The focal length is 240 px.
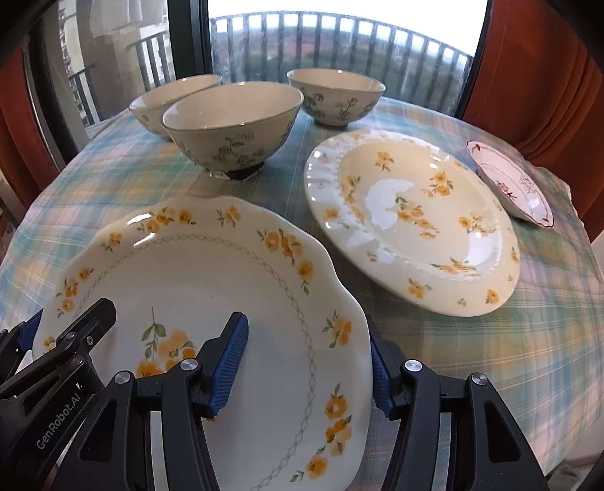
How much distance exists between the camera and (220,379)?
0.230 ft

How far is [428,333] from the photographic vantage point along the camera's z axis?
0.134 meters

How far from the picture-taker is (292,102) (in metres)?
0.185

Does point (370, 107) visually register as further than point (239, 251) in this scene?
Yes

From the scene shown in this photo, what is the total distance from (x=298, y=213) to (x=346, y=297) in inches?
4.04

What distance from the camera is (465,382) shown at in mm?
62

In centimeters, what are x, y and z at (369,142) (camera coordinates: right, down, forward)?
(6.6, -10.2, 21.2)

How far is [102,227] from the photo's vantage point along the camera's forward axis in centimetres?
17.1

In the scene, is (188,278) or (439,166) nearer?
(188,278)

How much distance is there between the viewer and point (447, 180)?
0.210 m

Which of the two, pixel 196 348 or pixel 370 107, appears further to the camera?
pixel 370 107

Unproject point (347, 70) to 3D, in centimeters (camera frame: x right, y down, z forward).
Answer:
(35.0, -137.0, 145.5)

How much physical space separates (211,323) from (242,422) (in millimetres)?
56

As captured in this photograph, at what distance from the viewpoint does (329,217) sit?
0.144 meters

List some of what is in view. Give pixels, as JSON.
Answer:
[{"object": "small pink-patterned plate", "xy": [510, 184]}]

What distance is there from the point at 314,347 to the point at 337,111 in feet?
0.812

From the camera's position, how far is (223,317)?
0.398 ft
